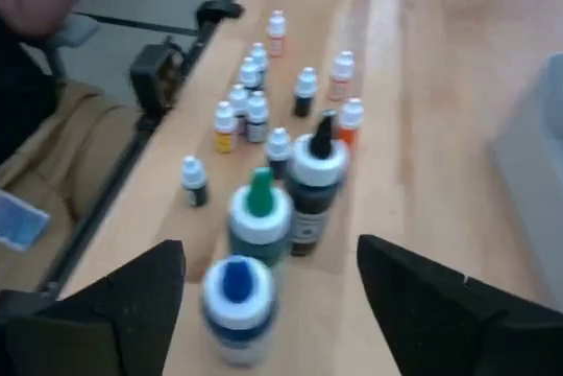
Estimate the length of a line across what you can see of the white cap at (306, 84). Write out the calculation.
True span ≈ 2.5 cm
Edge pixels: (306, 68), (306, 97)
Span in the image = 97 − 68 = 29 px
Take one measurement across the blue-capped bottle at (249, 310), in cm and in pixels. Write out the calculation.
True span ≈ 3.3 cm
Edge pixels: (202, 310), (276, 310)
Span in the image = 276 − 202 = 74 px
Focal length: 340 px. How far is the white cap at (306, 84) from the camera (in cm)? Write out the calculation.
Distance from the camera = focal length × true span / span in the image = 340 × 2.5 / 29 = 29.3 cm
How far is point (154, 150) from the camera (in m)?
0.31
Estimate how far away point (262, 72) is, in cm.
34.1
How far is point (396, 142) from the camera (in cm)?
31.0
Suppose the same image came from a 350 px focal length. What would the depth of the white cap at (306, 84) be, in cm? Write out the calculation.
Distance from the camera = focal length × true span / span in the image = 350 × 2.5 / 29 = 30.2 cm
